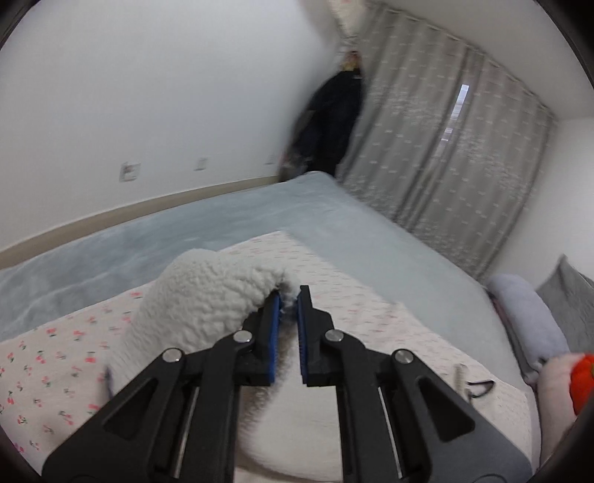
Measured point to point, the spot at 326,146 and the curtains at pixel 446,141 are 4 feet apart.
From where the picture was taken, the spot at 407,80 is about 5 feet away.
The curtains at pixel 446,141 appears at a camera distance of 6 feet.
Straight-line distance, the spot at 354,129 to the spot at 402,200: 3 feet.
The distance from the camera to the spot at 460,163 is 6 feet.
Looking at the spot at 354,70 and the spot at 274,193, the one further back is the spot at 354,70.
